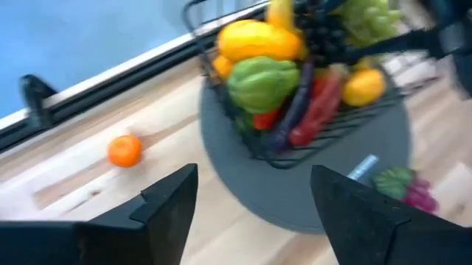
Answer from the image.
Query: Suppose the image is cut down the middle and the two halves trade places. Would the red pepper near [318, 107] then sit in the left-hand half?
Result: yes
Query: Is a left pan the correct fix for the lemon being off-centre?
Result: no
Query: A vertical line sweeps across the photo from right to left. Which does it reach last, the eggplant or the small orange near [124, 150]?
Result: the small orange
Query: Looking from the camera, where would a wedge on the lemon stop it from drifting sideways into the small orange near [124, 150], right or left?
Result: left
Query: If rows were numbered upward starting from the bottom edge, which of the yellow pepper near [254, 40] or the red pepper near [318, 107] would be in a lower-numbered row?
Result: the red pepper
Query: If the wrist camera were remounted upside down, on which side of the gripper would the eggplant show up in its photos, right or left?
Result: left
